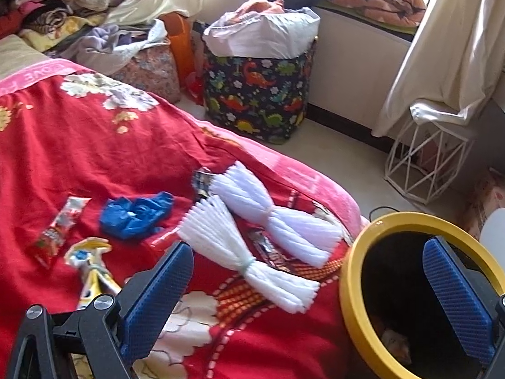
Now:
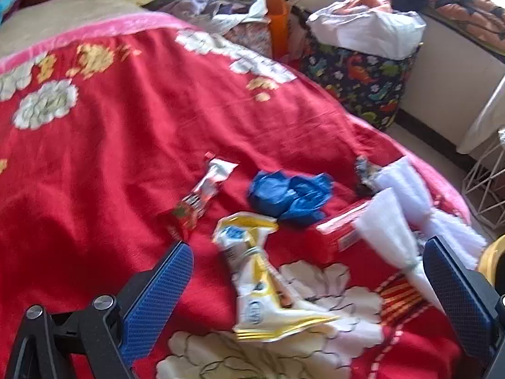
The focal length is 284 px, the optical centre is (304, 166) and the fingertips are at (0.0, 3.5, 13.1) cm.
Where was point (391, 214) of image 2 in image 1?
[215, 220]
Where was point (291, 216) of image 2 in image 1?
[128, 235]
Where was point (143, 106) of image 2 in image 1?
[27, 159]
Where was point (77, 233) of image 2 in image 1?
out of view
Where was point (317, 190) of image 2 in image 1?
[152, 208]
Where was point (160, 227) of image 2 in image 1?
[33, 257]
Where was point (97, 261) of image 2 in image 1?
out of view
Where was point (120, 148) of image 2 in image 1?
[11, 199]
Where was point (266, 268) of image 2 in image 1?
[104, 281]
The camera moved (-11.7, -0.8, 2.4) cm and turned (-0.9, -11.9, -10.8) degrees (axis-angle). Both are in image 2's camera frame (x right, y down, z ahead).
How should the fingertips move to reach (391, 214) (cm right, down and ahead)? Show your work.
In image 1: (215, 220)
Lens distortion: too large to triangulate
Depth ~ 24.3 cm
Right of the camera ~ 7.8 cm
Down from the camera ~ 4.3 cm
From the fingertips = (right, down, depth) - fingertips = (7.8, 4.3, 24.3) - (0.0, 3.5, 13.1) = (7.8, 0.8, 11.2) cm
Between the fingers? no
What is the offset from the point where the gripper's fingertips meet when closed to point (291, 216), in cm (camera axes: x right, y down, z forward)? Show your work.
In image 1: (128, 235)
Lens distortion: too large to triangulate
Depth ~ 23.5 cm
Right of the camera = (x - centre x) * depth / focal length = (291 - 304) * 23.5 / 284 = -1.1 cm
Down from the camera = (y - centre y) * depth / focal length = (216 - 166) * 23.5 / 284 = 4.1 cm
From the fingertips = (right, down, depth) - fingertips = (-1.1, 4.1, 23.5) - (0.0, 3.5, 13.1) = (-1.1, 0.6, 10.4) cm
Between the fingers? no
